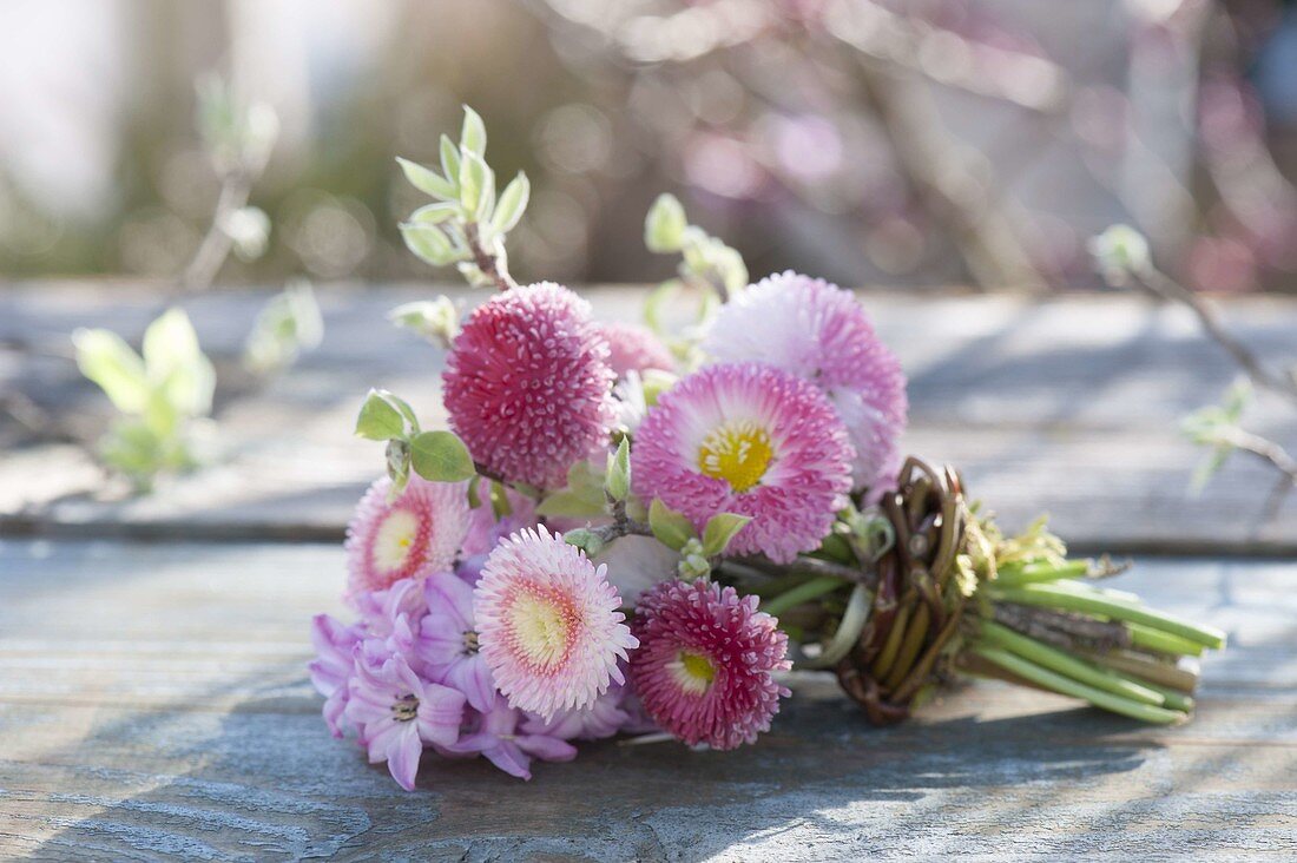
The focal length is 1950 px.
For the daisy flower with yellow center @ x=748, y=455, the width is 4.1 cm.
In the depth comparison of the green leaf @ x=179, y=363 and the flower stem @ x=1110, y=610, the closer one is the flower stem.
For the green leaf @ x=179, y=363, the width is 1.7 cm.
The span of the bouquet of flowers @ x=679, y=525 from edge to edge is 9.4 cm.
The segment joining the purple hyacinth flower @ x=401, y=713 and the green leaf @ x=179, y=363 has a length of 23.3 cm.
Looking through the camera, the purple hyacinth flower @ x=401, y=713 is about 36.5 cm away.
